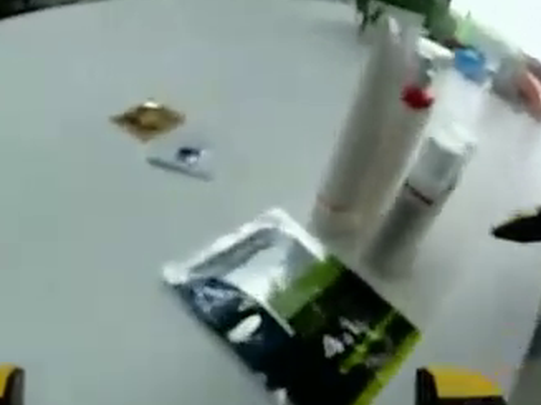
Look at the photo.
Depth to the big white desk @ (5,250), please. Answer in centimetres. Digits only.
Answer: 21.1
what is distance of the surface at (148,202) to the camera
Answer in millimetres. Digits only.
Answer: 283
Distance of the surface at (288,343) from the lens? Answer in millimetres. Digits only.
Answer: 215
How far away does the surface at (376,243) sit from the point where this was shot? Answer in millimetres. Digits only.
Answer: 276
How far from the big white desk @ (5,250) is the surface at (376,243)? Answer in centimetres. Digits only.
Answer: 29.3
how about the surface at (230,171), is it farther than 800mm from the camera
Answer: no
